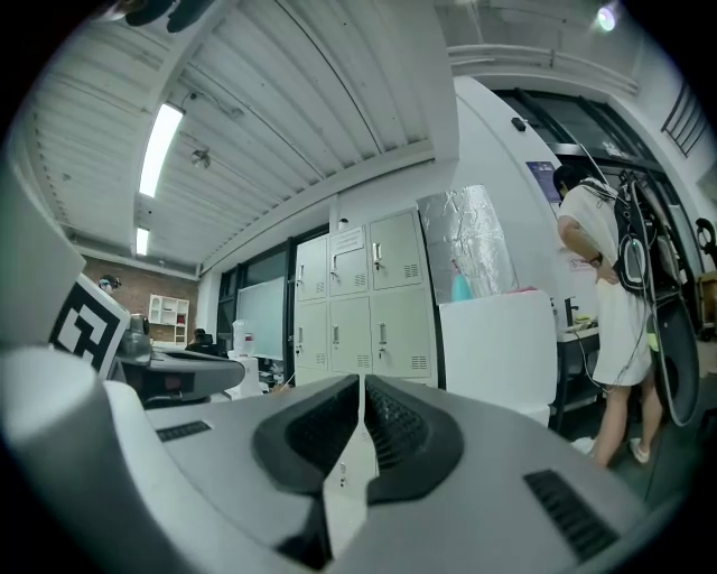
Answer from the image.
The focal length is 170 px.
Measured from the camera, the closer of the spot at (409, 203) and the spot at (286, 201) is the spot at (409, 203).
The distance between the lens and the spot at (219, 340) is 3.04 m.
The spot at (501, 216) has a depth from the camera of 1.02 m.
The spot at (273, 179) sits 1.69 m from the camera.
The estimated depth of the spot at (466, 165) from the camera is 1.20 m.
Judging by eye, the spot at (292, 361) is 2.08 m from the camera.
A straight line from the spot at (273, 179) to the spot at (409, 203) would be 1.61 m long.
